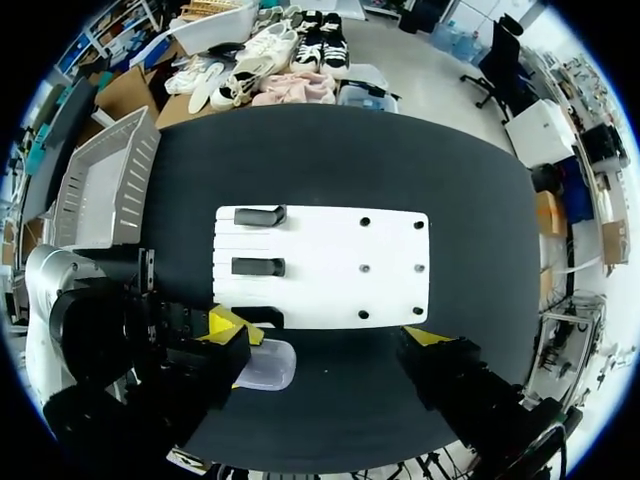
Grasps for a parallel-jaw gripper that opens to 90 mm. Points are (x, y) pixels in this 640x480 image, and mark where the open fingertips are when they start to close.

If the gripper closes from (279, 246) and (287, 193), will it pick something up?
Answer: Yes

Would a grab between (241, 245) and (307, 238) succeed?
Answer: No

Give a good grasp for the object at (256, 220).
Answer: [[261, 236], [263, 204]]

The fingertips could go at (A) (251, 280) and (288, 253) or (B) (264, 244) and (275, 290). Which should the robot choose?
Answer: B

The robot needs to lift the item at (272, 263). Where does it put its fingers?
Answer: [[260, 282], [261, 250]]

